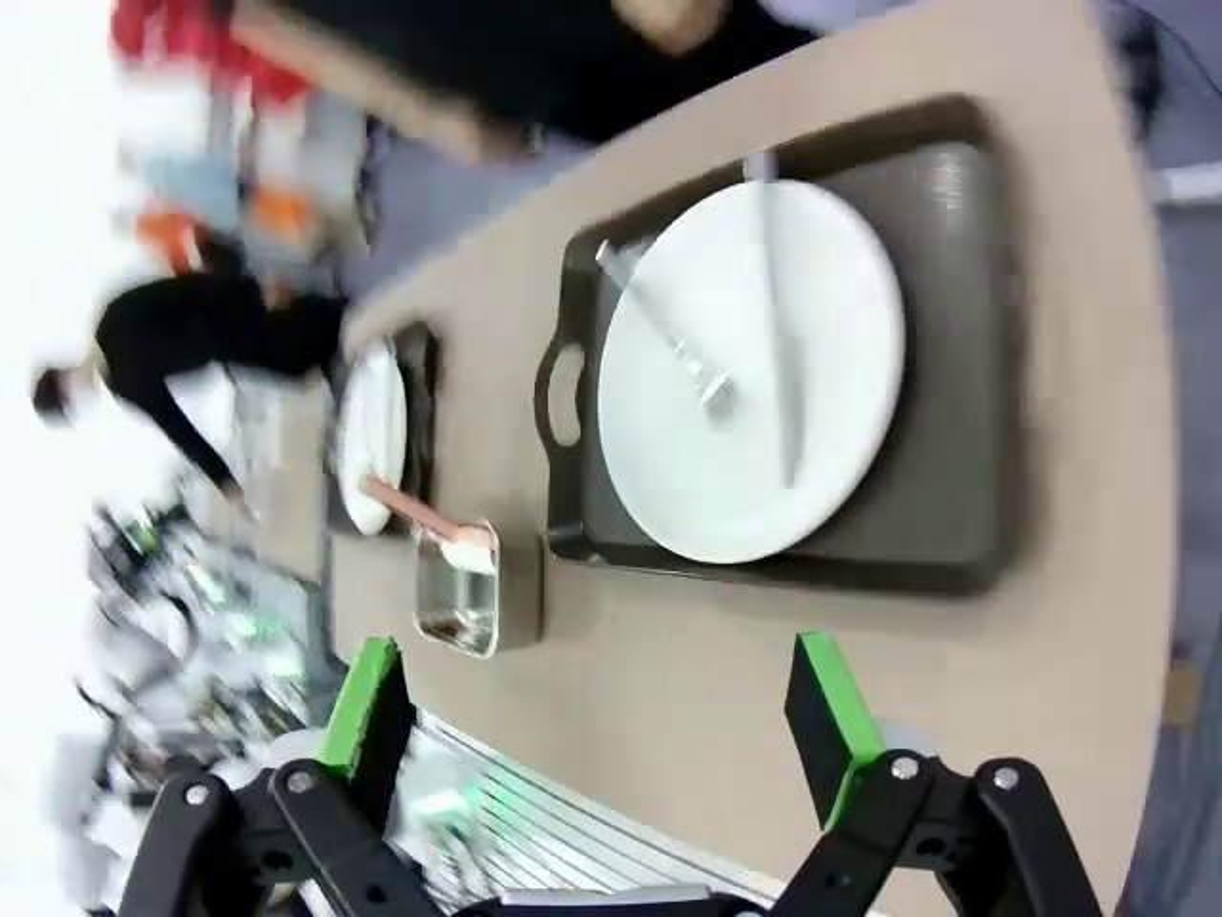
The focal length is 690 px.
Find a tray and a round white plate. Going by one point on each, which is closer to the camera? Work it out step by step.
Tray: pixel (927, 524), depth: about 35.2 cm
Round white plate: pixel (697, 478), depth: about 48.0 cm
Comparison: 35.2 < 48.0
Answer: tray
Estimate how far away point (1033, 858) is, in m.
0.071
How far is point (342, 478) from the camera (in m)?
1.110
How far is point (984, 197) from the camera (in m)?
0.330
